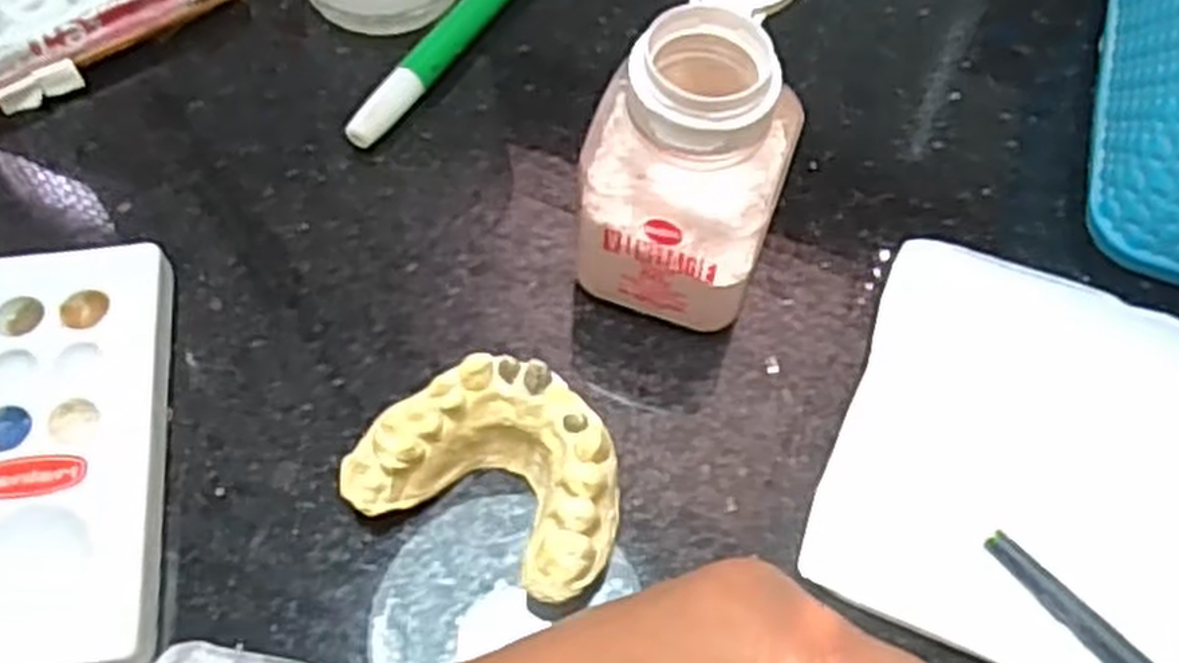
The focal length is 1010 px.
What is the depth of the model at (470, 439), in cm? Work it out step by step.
Edge pixels: (369, 426), (613, 552)
Physical span ~ 5.7 cm
Span in the image = sqrt((613 - 369)**2 + (552 - 426)**2) = 275 px
Depth = focal length * physical span / span in the image = 1010 * 5.7 / 275 = 20.9 cm
